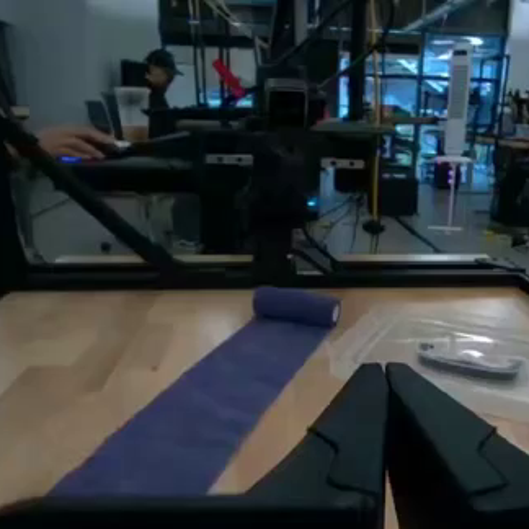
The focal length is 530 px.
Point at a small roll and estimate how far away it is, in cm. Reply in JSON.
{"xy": [302, 307], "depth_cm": 63.8}
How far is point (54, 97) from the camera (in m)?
4.367
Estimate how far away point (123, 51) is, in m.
4.305
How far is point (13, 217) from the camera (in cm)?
71.9
